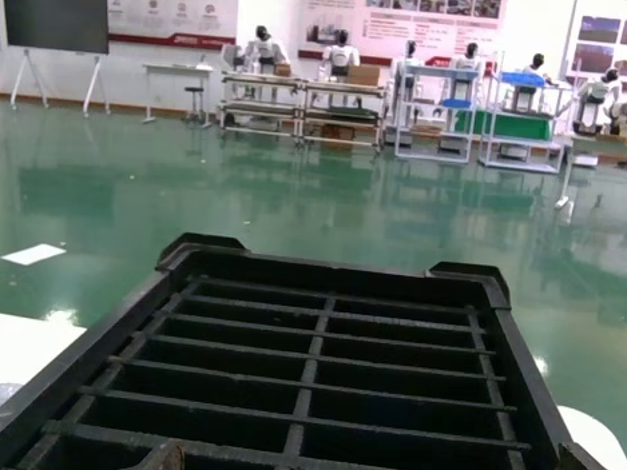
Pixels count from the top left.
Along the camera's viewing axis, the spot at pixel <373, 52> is 21 ft out.
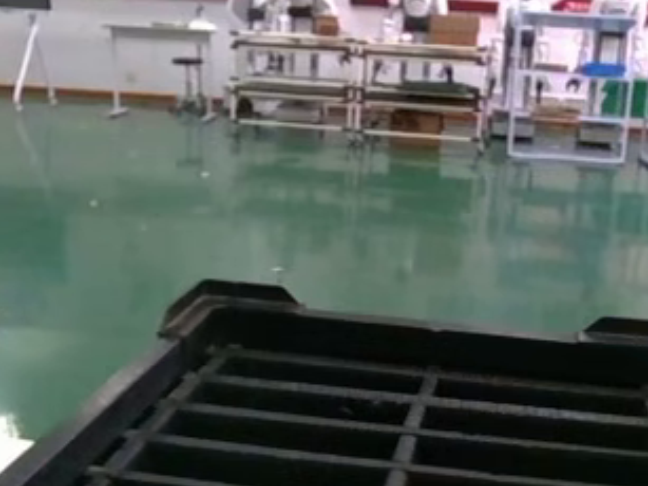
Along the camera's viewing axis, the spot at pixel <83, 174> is 17 ft out.
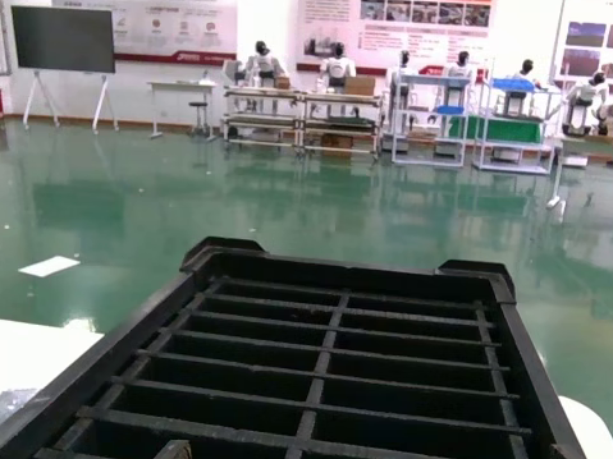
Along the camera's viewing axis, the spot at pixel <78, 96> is 23 ft out.
